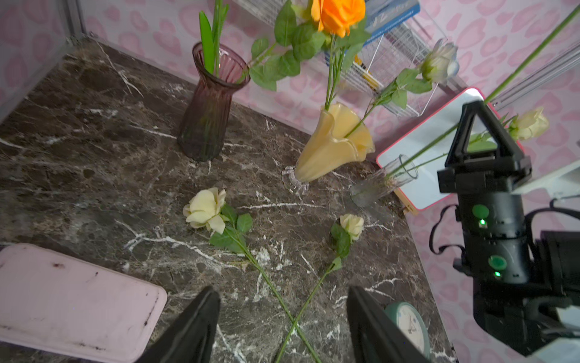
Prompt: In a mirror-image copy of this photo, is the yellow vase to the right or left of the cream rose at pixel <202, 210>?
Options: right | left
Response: left

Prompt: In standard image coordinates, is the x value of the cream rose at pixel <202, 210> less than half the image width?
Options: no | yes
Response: yes

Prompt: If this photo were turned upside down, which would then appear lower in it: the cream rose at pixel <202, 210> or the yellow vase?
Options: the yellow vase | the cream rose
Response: the yellow vase

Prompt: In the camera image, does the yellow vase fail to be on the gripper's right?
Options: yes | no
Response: no

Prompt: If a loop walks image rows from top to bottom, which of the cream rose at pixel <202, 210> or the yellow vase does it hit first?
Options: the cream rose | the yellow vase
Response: the yellow vase

